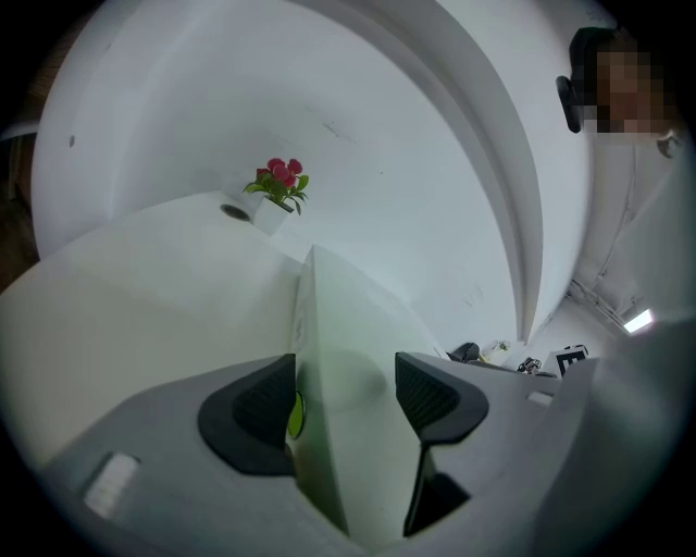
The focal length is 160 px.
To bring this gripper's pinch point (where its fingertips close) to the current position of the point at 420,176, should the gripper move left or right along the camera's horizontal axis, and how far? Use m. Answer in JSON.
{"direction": "right", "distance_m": 0.220}

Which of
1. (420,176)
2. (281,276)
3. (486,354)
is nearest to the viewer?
(281,276)

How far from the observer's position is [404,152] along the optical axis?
0.403m

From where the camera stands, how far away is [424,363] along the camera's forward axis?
0.069 m

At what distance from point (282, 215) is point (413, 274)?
1.742 ft

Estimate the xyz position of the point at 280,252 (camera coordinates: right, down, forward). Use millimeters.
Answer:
(-137, -47, 314)

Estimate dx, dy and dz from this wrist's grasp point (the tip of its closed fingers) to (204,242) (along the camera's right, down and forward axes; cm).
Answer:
(-21.3, -10.3, 7.9)

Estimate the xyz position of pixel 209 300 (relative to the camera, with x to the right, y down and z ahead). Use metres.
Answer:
(-0.141, 0.025, 0.137)

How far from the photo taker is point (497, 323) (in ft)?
4.151

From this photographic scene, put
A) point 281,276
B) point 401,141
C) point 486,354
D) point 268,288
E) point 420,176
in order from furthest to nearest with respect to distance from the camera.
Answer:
point 486,354, point 420,176, point 401,141, point 281,276, point 268,288

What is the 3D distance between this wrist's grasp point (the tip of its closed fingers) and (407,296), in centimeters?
64.0

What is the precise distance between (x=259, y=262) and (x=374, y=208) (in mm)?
367

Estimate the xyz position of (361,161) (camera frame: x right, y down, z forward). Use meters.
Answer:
(0.036, -0.314, 0.394)

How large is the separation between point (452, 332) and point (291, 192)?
1238 millimetres

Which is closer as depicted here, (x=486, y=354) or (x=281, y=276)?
(x=281, y=276)

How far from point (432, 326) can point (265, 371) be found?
3.313 feet

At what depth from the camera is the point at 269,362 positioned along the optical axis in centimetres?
7.0

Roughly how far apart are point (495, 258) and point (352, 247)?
0.853 m

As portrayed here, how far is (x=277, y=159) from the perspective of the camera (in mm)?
276

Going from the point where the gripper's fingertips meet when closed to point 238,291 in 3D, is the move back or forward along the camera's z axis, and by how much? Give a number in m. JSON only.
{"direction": "forward", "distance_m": 0.065}

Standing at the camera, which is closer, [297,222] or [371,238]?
[297,222]

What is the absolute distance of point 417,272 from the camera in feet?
2.101

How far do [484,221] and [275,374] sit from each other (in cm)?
89.6

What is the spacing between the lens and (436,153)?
420 mm

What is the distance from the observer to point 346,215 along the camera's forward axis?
46.3 cm

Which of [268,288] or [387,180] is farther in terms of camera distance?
[387,180]

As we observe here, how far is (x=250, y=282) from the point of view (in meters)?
0.199
